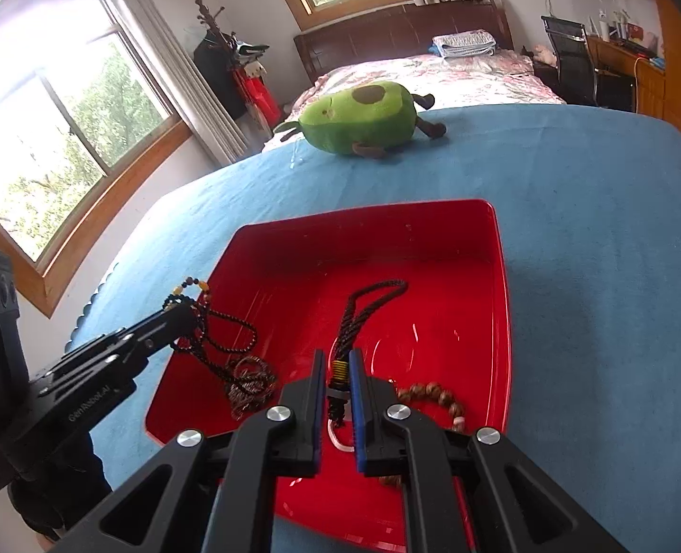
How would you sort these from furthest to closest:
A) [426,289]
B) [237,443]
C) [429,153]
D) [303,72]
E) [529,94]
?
[303,72]
[529,94]
[429,153]
[426,289]
[237,443]

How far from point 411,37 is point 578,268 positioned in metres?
2.437

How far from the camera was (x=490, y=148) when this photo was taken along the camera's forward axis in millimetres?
327

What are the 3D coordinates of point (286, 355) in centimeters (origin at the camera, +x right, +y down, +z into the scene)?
(-4.9, 7.1, 25.5)

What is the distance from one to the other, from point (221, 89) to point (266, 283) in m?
2.093

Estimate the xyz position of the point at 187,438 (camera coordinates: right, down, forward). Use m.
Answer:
(-0.039, 0.041, 0.058)

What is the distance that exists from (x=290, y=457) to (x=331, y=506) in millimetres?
150

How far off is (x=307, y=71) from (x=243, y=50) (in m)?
0.698

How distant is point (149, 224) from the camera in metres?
0.675

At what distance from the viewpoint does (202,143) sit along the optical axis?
168.7 centimetres

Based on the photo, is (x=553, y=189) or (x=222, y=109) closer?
(x=553, y=189)

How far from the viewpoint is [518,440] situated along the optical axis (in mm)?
142

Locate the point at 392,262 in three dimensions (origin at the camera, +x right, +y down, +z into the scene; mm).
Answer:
(49, -13, 271)

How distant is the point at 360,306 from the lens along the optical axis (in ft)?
0.832

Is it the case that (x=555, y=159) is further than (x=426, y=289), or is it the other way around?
(x=555, y=159)

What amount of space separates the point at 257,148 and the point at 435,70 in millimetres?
1451

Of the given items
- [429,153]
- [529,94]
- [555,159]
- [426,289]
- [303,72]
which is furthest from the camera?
[303,72]

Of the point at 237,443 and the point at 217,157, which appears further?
the point at 217,157

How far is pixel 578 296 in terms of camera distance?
17.8 centimetres

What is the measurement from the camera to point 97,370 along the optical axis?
8.7 centimetres

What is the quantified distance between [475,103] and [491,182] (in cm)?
114.7

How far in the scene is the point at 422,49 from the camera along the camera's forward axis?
68.30 inches

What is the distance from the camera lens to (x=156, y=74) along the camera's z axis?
1.237 metres
